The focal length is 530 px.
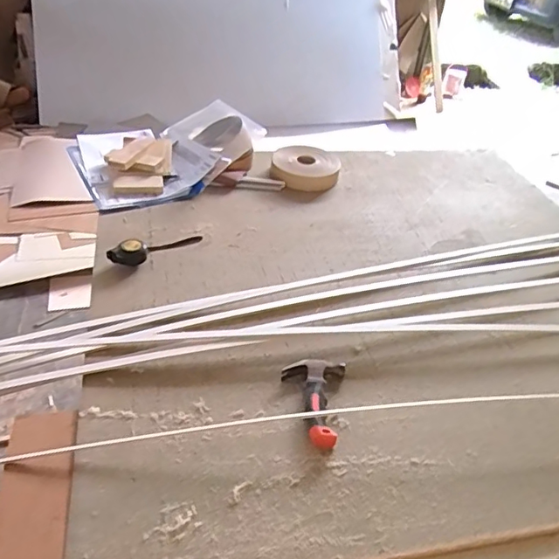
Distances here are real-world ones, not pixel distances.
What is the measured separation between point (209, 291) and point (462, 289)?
20.46 inches

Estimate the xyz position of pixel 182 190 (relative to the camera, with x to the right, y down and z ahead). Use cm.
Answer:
(-24.0, -22.1, 132.6)

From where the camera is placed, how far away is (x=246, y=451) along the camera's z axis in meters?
0.76

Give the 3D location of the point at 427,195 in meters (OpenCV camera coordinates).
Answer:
(0.407, -0.232, 1.467)

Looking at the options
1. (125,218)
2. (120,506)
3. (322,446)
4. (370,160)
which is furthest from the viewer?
(370,160)

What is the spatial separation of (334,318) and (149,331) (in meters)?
0.33

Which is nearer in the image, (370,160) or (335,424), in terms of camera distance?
(335,424)

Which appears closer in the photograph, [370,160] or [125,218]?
[125,218]

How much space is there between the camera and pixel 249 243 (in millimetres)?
1193

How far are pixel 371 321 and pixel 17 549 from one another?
64.9 cm

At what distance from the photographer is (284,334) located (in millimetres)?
941

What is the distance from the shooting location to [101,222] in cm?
119.8

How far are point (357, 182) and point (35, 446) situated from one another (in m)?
1.04

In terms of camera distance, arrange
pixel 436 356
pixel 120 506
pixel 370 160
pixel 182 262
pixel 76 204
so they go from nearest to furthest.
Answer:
pixel 120 506, pixel 436 356, pixel 182 262, pixel 370 160, pixel 76 204

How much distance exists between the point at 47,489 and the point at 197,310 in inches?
14.93

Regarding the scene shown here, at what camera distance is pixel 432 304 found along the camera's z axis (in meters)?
1.05

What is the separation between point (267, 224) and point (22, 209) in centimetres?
178.2

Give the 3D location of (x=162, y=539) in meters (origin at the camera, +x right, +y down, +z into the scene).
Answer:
(-0.143, 0.317, 0.650)

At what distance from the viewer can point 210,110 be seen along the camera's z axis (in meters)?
1.57

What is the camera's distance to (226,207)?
1.32 metres

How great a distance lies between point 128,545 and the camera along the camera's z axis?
0.64 metres

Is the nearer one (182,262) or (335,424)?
(335,424)

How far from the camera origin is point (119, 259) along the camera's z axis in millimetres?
1055
